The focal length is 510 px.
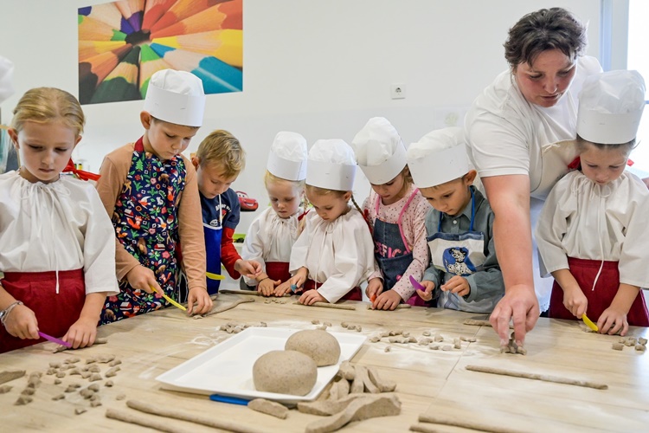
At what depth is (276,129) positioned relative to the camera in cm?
337

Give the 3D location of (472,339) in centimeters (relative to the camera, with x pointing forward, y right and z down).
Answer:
(124, 36, 30)

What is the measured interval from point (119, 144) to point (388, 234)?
108 inches

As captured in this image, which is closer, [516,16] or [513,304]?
[513,304]

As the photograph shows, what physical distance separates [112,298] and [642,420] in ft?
4.63

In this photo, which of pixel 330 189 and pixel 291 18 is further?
pixel 291 18

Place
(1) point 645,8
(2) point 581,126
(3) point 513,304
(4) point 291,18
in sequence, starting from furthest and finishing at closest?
1. (4) point 291,18
2. (1) point 645,8
3. (2) point 581,126
4. (3) point 513,304

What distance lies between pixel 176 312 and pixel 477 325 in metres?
0.88

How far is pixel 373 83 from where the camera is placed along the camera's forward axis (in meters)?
3.10

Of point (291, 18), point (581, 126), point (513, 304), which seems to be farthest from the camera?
point (291, 18)

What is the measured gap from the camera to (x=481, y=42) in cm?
286

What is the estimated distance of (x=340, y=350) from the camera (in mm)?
1084

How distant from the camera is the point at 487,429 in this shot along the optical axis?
0.76 metres

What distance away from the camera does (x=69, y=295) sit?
130 cm

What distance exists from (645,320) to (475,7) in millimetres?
2024

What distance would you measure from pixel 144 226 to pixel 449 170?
97cm

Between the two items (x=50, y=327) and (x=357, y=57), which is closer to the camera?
(x=50, y=327)

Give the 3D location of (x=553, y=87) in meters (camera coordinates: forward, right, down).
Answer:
(1.39, 0.62, -0.35)

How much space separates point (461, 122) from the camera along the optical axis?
9.61 ft

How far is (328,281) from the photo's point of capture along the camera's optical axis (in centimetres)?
175

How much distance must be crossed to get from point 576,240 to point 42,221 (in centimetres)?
141

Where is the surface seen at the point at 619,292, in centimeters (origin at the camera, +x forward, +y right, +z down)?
(135, 78, 20)

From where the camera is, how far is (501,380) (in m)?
0.96
